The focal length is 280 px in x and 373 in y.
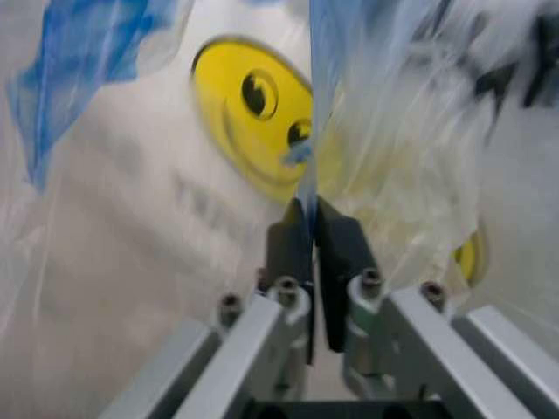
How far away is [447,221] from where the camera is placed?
0.167 meters

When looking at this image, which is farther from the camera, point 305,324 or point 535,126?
point 535,126

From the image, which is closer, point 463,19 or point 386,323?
point 386,323

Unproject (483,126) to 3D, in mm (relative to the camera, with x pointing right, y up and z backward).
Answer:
(109, 35, -149)

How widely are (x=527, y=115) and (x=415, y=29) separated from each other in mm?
71

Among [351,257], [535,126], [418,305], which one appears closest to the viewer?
[418,305]

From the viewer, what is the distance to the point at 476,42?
0.490 feet

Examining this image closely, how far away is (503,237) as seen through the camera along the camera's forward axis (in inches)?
5.53

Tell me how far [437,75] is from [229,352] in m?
0.169

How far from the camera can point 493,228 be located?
0.145 metres

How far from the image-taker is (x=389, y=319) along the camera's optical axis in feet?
0.251

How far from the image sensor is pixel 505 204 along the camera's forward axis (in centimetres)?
13.9

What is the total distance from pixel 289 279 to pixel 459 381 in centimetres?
4.7

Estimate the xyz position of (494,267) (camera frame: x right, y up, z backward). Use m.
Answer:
(0.111, -0.021, -0.144)

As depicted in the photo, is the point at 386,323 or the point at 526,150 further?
the point at 526,150

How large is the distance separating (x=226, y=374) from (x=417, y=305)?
0.164 feet

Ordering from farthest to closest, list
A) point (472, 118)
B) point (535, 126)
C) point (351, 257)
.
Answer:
point (472, 118) → point (535, 126) → point (351, 257)

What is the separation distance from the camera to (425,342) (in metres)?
0.063

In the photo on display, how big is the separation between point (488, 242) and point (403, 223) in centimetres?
4.7

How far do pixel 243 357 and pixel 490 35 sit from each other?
0.556ft

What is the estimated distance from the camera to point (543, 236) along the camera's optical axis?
0.125 metres

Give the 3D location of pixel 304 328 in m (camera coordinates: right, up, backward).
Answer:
(0.008, -0.026, -0.085)

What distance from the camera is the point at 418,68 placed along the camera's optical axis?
17.2cm
